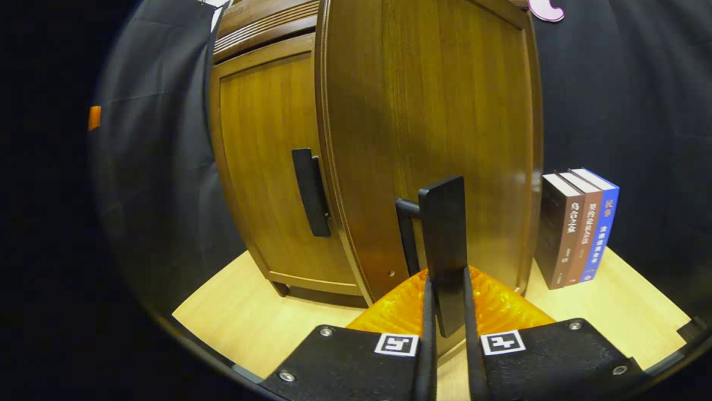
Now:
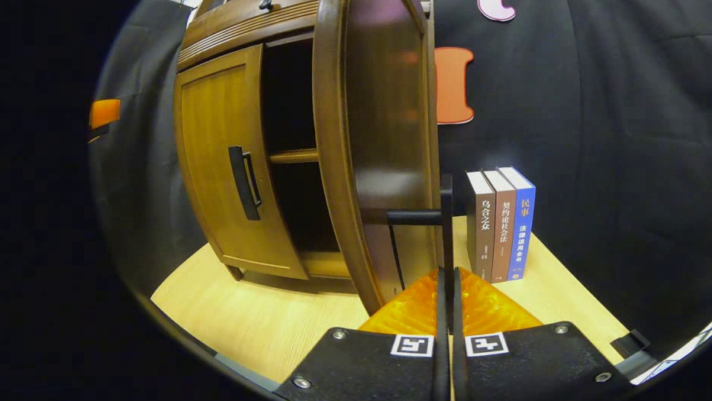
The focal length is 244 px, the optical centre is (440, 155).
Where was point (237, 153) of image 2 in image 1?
[305, 156]
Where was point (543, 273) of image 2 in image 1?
[612, 273]
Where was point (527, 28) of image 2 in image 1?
[576, 29]
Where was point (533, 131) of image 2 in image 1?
[588, 133]
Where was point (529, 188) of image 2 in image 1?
[613, 189]
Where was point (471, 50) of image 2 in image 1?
hidden
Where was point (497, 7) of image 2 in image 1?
[547, 7]
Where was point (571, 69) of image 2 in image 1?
[619, 69]
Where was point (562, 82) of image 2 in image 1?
[612, 82]
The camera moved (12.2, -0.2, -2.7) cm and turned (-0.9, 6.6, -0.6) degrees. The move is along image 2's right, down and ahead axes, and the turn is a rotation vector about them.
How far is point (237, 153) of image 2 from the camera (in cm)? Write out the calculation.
In image 1: (305, 156)
Lens distortion: too large to triangulate
Estimated depth: about 30.9 cm
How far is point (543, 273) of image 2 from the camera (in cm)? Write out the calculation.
In image 1: (612, 273)
Lens distortion: too large to triangulate
Estimated depth: about 52.5 cm
